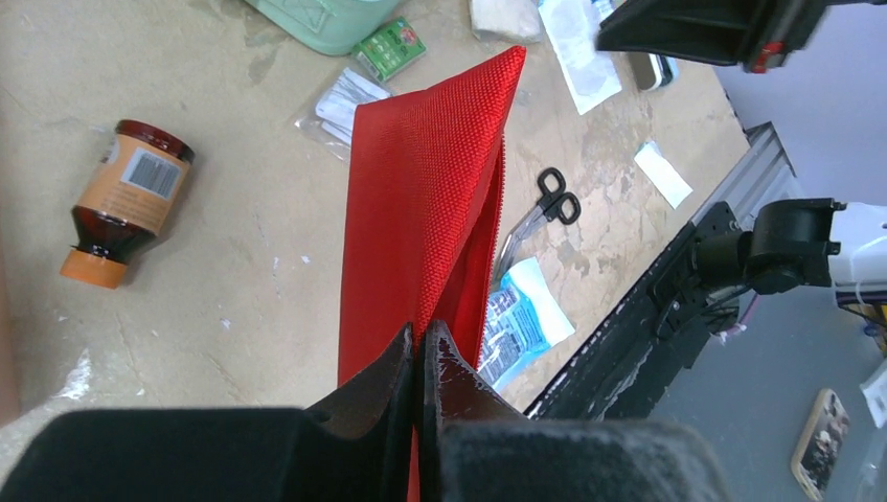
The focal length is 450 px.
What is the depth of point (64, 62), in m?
0.285
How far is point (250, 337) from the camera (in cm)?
31.9
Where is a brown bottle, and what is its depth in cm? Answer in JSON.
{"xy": [121, 209], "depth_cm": 25.5}
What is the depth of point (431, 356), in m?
0.112
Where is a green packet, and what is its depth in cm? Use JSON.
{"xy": [389, 49], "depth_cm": 37.4}
